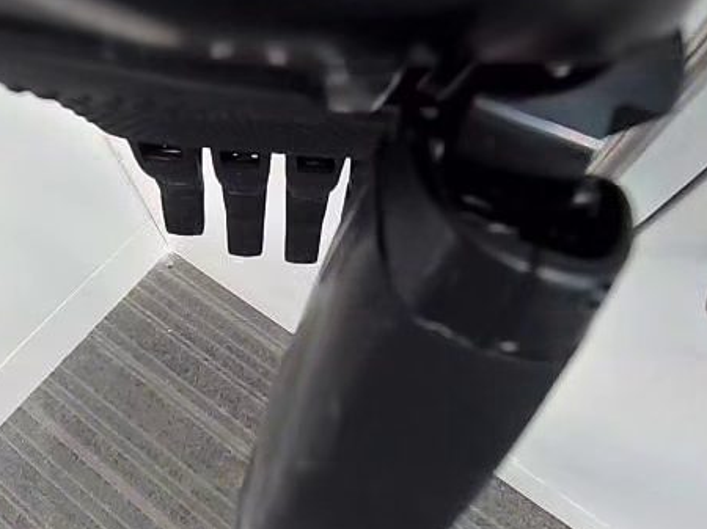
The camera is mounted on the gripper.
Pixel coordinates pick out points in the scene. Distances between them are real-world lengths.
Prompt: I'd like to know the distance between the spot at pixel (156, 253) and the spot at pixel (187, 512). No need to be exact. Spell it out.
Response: Thirty-six centimetres

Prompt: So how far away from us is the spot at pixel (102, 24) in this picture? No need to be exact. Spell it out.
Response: Five centimetres

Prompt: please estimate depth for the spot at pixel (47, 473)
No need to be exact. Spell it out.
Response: Fifty-eight centimetres

